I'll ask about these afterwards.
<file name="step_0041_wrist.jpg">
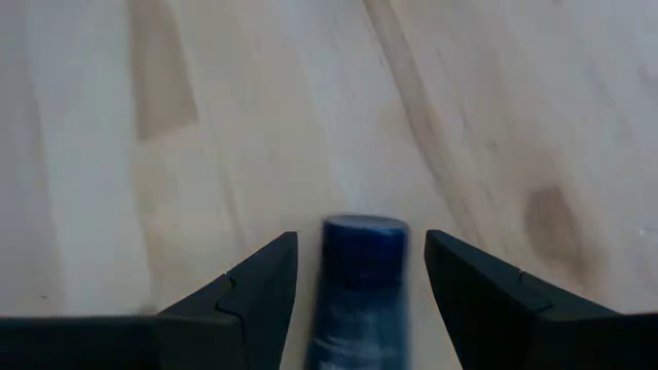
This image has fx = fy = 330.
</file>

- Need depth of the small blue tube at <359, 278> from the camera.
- 105 mm
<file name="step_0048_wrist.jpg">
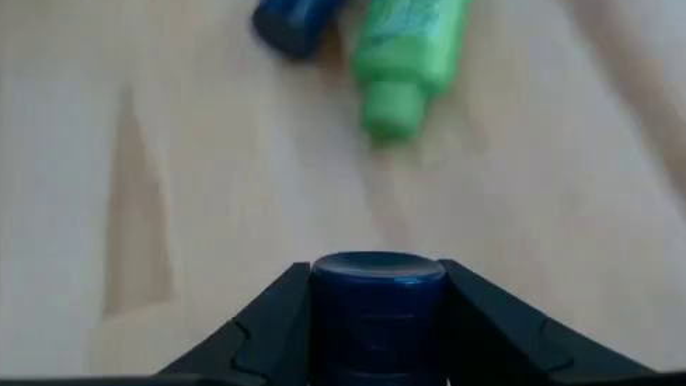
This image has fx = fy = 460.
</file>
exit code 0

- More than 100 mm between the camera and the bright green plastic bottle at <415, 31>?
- yep
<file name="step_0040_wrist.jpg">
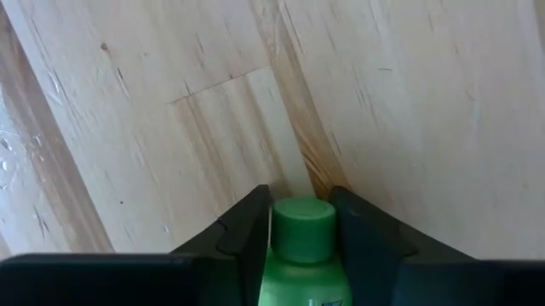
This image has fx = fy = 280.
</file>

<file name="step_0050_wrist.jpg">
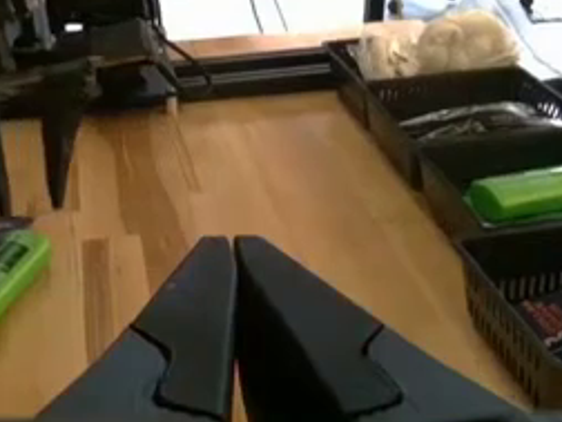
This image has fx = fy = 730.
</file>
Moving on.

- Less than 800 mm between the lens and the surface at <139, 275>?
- yep
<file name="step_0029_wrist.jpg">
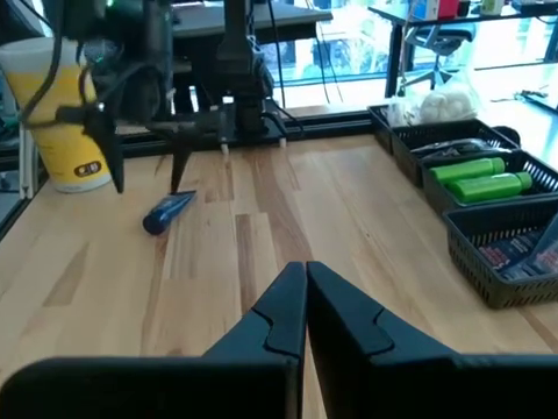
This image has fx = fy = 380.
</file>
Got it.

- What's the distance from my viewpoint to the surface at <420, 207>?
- 517 mm
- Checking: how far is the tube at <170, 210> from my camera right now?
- 503 mm
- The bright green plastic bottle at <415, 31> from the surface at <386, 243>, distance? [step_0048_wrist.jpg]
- 76 mm
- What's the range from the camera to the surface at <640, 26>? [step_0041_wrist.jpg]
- 118 mm
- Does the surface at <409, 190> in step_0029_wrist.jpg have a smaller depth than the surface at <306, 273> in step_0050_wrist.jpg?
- nope
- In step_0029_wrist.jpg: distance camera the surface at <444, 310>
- 372 mm
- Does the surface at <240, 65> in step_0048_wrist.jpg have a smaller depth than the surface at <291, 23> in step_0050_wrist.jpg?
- yep
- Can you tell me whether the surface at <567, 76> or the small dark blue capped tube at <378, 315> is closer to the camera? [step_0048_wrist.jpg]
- the small dark blue capped tube at <378, 315>
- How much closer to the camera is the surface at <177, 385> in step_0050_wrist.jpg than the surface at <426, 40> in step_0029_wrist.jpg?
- 2998 mm
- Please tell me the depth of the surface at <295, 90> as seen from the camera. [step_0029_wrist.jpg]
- 3538 mm
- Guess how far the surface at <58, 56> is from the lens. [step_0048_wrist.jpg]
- 228 mm
